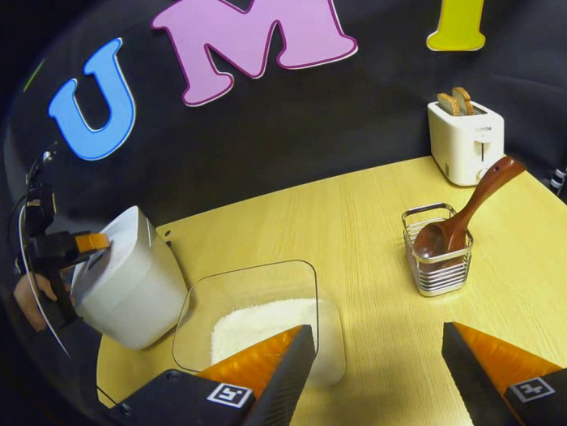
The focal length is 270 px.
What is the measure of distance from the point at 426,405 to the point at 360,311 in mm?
188

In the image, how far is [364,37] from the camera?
15.23 inches

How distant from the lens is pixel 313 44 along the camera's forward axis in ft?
1.308

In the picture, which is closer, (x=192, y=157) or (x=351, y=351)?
(x=351, y=351)

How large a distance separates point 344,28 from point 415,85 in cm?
22.6

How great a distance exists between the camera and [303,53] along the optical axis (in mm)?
417

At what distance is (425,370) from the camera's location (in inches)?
9.12

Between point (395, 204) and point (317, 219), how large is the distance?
17.7 cm

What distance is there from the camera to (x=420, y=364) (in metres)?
0.241

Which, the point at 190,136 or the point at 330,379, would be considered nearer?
the point at 330,379

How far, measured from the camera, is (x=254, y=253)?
56.0 cm

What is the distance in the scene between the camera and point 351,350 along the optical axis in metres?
0.303

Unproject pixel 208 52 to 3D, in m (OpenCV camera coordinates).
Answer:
(-0.184, -0.351, 0.412)

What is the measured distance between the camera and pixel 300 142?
1.960 ft

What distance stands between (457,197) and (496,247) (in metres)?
0.172

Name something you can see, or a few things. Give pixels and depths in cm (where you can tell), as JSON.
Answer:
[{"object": "wire chopstick holder", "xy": [437, 265]}, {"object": "brown wooden spoon", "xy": [468, 213], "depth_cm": 25.2}, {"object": "rice cooker", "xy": [132, 290]}]

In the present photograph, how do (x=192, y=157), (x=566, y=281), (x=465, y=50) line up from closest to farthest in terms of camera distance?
(x=566, y=281) < (x=465, y=50) < (x=192, y=157)

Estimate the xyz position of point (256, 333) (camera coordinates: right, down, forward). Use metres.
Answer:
(-0.054, 0.201, 0.356)
